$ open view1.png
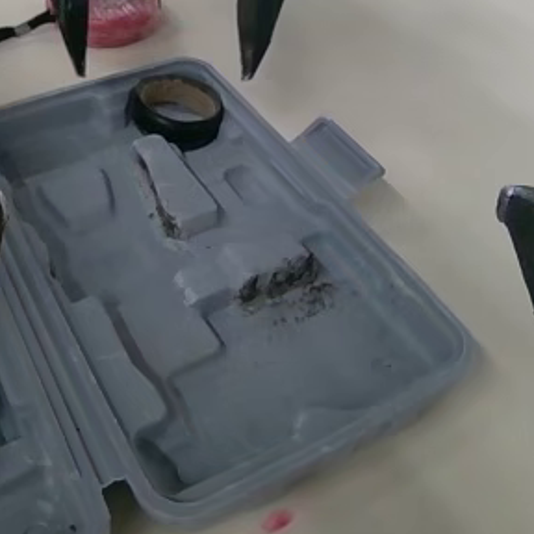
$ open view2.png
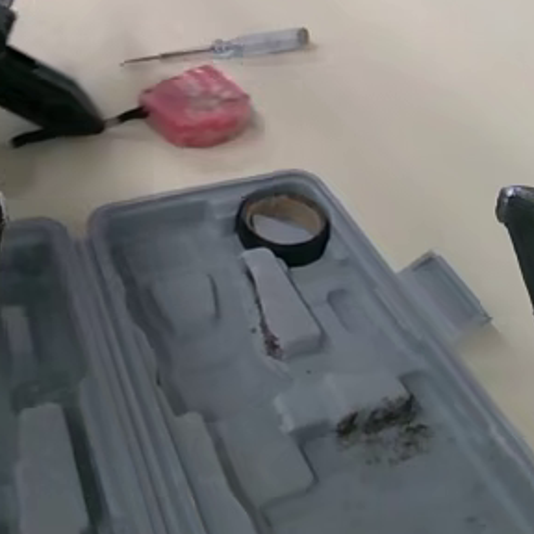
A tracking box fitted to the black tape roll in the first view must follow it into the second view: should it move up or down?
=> Down.
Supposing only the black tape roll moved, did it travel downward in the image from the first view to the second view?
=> Yes.
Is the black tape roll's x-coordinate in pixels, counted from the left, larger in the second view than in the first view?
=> Yes.
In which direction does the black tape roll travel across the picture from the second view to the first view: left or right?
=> Left.
